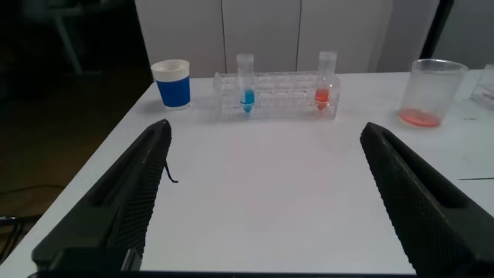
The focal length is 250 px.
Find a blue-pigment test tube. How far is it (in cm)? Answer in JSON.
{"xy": [245, 57], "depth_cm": 46.1}
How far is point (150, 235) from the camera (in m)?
0.289
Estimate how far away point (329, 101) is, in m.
0.481
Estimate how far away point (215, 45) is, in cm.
130.4
